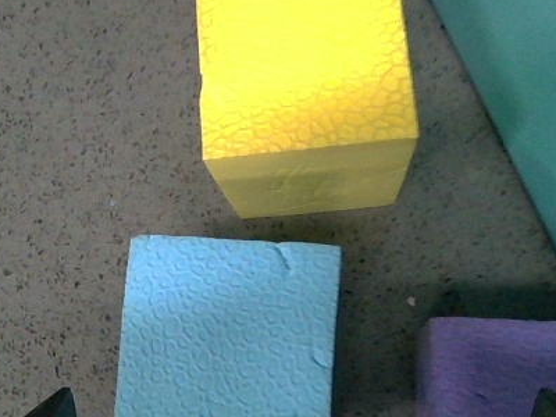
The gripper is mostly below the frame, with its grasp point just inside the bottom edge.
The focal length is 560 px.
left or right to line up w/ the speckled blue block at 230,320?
Left
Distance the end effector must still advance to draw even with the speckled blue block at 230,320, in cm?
4.4 cm
